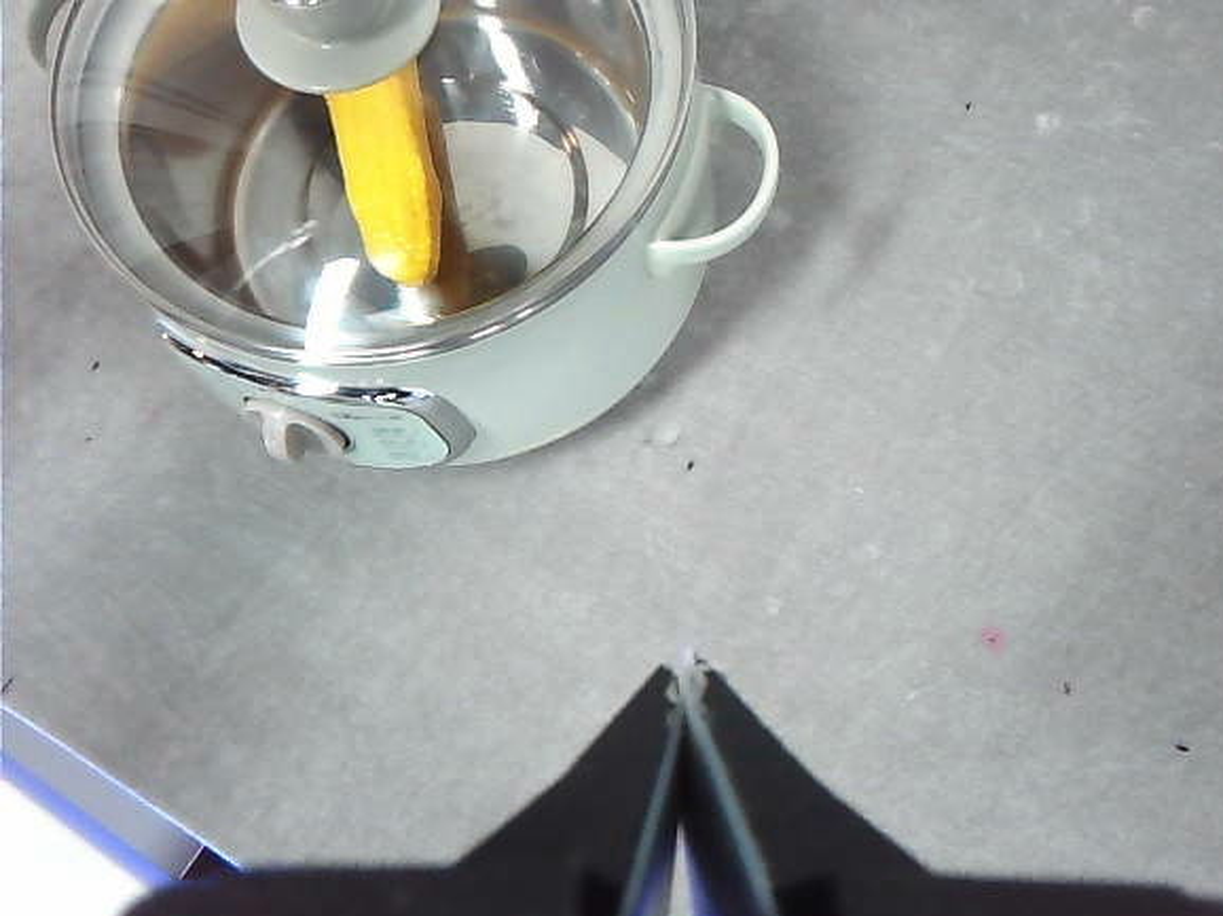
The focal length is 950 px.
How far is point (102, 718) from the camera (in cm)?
43.5
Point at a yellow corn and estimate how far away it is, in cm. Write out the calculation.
Position in the image: (392, 182)
Edge pixels: (345, 190), (438, 169)
Apparent size = sqrt((438 - 345)^2 + (190 - 169)^2) = 95 px
Actual size ≈ 3.5 cm
Distance = focal length * actual size / apparent size = 950 * 3.5 / 95 = 35.0 cm
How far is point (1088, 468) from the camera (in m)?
0.446
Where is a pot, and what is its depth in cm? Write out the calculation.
Position in the image: (487, 371)
Edge pixels: (85, 234), (754, 234)
Apparent size = 754 - 85 = 669 px
Actual size ≈ 23.0 cm
Distance = focal length * actual size / apparent size = 950 * 23.0 / 669 = 32.7 cm
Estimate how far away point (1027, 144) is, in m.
0.488
